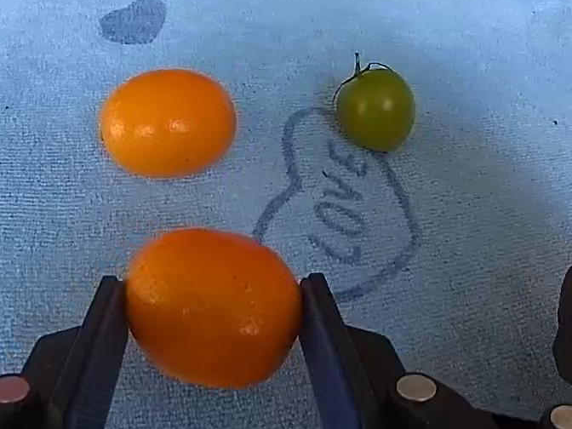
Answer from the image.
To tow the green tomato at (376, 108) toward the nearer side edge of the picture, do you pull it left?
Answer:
no
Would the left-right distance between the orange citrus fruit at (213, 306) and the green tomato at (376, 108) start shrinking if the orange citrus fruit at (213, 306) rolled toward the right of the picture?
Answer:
yes
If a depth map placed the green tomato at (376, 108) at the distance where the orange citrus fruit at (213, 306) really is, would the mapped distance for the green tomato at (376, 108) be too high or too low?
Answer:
too low
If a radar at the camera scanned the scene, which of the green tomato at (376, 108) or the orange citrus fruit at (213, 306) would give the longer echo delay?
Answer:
the green tomato
